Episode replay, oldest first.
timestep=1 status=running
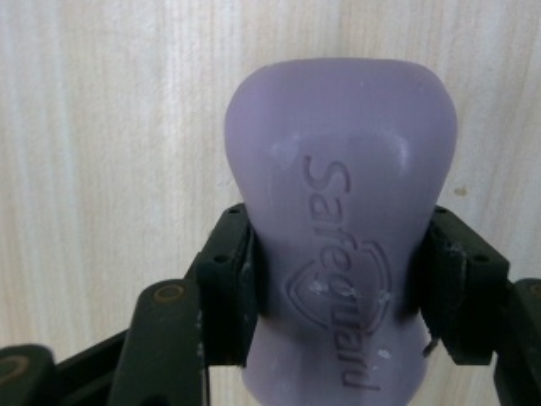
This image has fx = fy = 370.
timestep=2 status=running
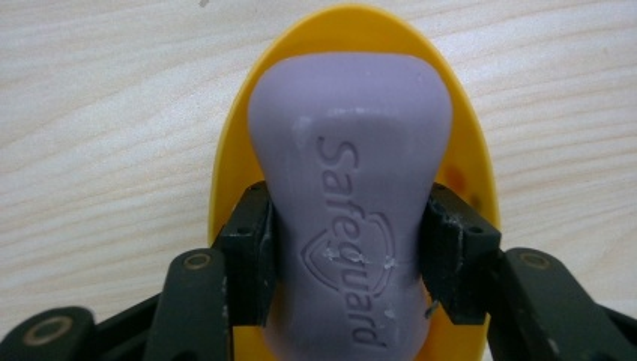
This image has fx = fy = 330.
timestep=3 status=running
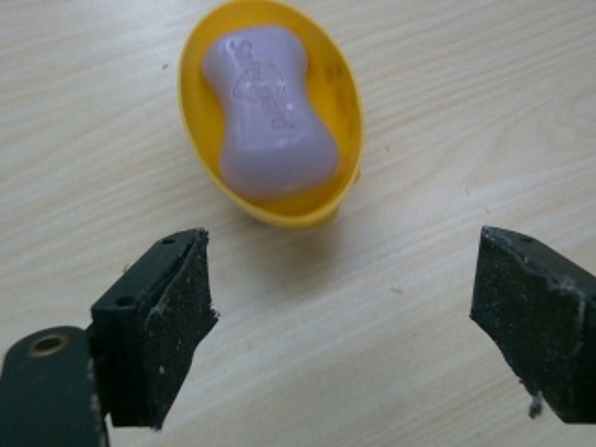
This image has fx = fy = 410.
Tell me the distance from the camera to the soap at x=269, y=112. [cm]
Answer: Approx. 16.8 cm.
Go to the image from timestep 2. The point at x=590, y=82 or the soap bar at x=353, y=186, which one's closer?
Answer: The soap bar at x=353, y=186.
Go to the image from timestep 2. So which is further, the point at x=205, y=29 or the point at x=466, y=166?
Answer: The point at x=205, y=29.
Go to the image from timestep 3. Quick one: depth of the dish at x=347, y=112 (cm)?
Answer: Approx. 18.5 cm.
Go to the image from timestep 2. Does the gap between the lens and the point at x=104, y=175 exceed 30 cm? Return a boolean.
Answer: False
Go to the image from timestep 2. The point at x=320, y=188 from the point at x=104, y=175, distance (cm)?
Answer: Approx. 11.5 cm.
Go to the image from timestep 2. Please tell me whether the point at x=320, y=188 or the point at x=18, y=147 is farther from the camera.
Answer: The point at x=18, y=147.
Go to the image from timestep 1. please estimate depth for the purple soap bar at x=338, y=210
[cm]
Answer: Approx. 6.5 cm.
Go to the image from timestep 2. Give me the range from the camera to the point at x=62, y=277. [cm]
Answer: Approx. 13.9 cm.
